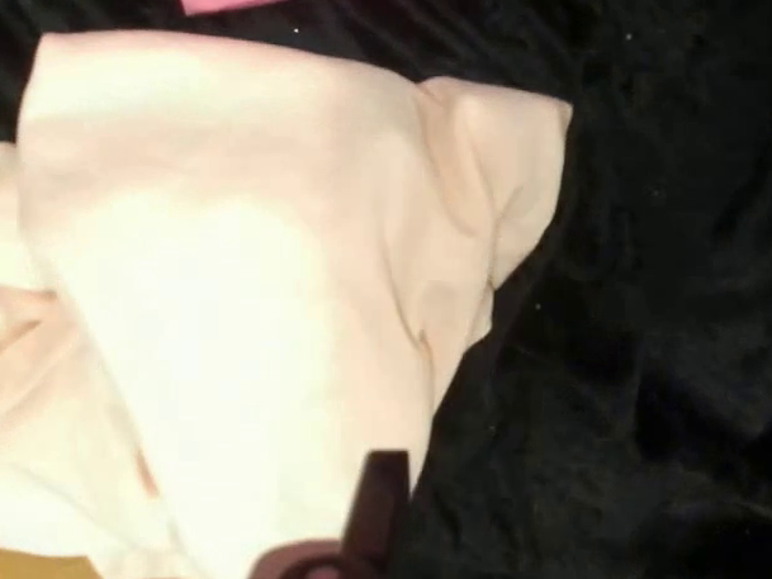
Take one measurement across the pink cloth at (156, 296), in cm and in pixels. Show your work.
Actual span ~ 18.3 cm
Endpoints: (105, 576), (204, 37)
Span in pixels = sqrt((204 - 105)**2 + (576 - 37)**2) = 548 px
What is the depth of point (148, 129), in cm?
26.4
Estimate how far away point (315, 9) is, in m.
0.286
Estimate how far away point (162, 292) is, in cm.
26.5
